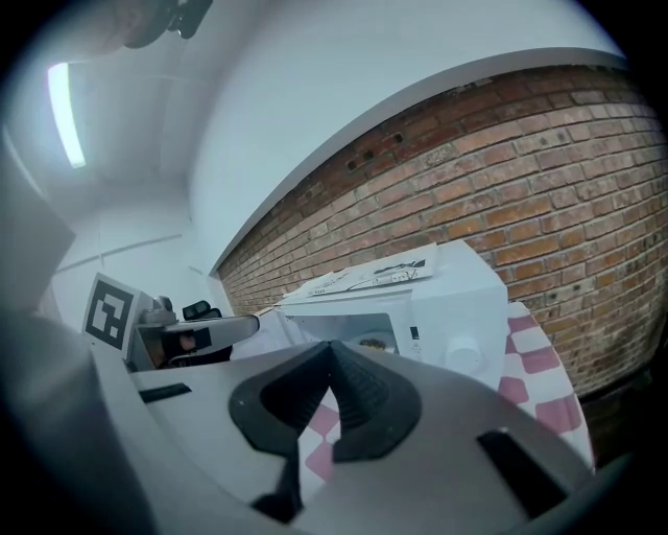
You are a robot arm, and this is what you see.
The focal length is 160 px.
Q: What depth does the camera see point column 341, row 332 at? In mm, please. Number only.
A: 540
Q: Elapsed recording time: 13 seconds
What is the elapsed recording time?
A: 13 seconds
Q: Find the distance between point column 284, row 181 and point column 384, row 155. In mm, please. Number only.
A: 400
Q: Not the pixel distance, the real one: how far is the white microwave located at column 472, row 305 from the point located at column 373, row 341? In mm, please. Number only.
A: 355
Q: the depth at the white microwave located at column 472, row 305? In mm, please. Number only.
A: 119
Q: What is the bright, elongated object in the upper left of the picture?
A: It is a lit ceiling light.
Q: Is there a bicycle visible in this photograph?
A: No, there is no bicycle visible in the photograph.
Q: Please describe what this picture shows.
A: The picture shows a wide-angle view past a dark-tipped gripper toward an open white appliance on a pink-and-white checked surface, with a brick wall behind it and another gripper device bearing a black-and-white marker on the left.
